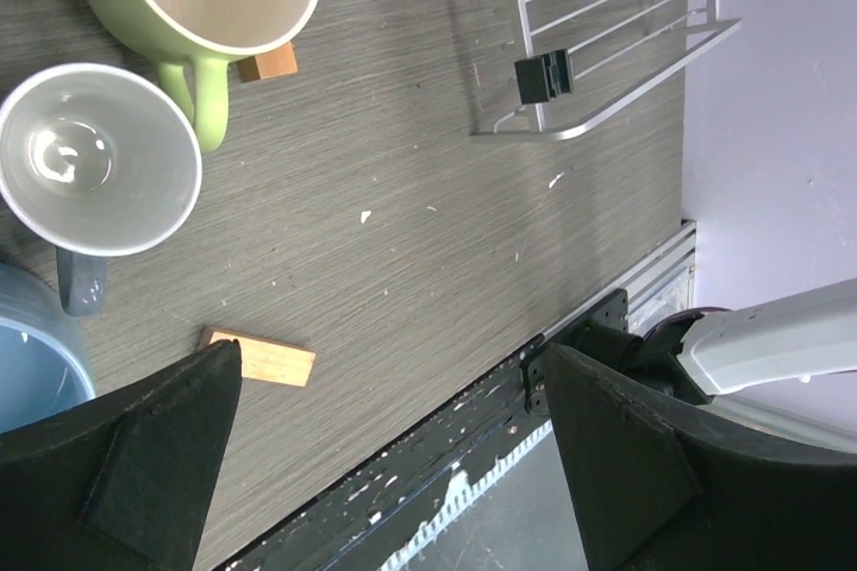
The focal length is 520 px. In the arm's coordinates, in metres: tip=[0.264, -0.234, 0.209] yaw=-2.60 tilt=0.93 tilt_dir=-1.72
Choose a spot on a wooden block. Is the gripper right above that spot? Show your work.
Wooden block: at (275, 362)
Spot straight below the gripper: (176, 267)
Gap right in the picture ~ 0.052 m
Gap up in the picture ~ -0.066 m
Picture right, in the arm's axes = (cos(yaw), sin(yaw)) = (cos(-2.60), sin(-2.60)) = (-0.857, -0.516)
Picture up, in the arm's axes = (-sin(yaw), cos(yaw)) = (0.516, -0.857)
Move = gap right * picture right + gap up * picture up = 0.052 * (-0.857, -0.516) + (-0.066) * (0.516, -0.857) = (-0.079, 0.030) m
Goal = tip + move = (0.264, -0.234) + (-0.079, 0.030) = (0.185, -0.204) m
Distance to move = sqrt((-0.079)**2 + 0.030**2) = 0.085 m
Lined up (within 0.02 m)? 0.085 >= 0.02, so no
